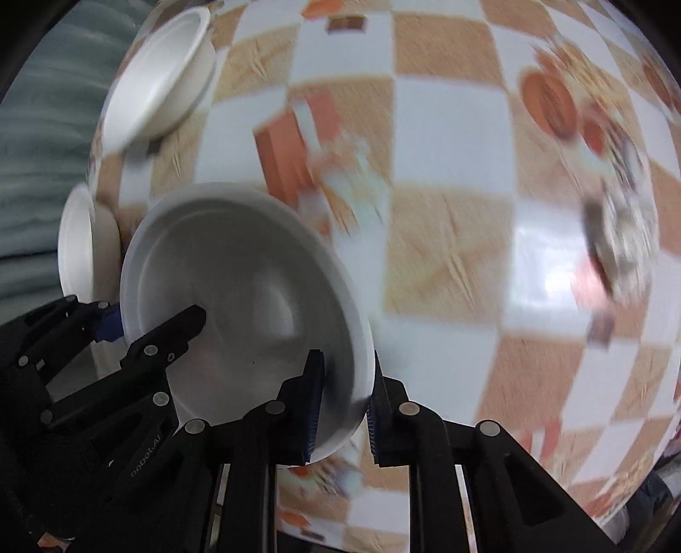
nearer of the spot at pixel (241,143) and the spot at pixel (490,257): The spot at pixel (490,257)
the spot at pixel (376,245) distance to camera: 13.2 centimeters
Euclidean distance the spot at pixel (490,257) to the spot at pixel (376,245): 6.1 centimeters
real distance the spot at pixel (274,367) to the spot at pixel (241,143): 14.2 centimeters
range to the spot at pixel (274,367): 14.1 centimeters
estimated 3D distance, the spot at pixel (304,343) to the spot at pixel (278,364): 2.2 centimeters
